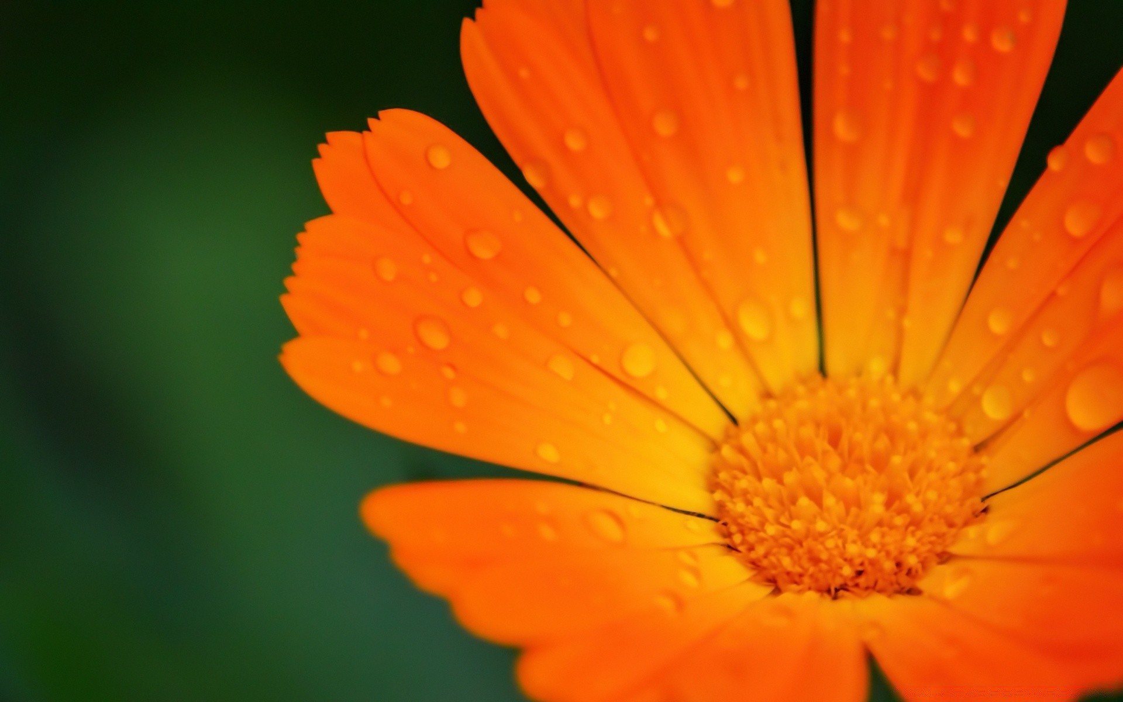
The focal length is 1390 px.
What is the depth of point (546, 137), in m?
0.082
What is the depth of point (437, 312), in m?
0.076
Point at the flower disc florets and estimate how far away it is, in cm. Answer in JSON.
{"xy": [844, 488], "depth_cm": 7.8}
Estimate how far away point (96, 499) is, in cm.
7.7
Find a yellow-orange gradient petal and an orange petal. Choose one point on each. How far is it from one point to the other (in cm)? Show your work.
Yellow-orange gradient petal: pixel (548, 555), depth ≈ 6.8 cm
Orange petal: pixel (471, 370), depth ≈ 7.7 cm
Gap in the image plane ≈ 1.0 cm
Depth gap = 7.7 - 6.8 = 0.9 cm
Total distance = √(gap in the image plane² + depth gap²) = √(1.0² + 0.9²) = 1.3 cm
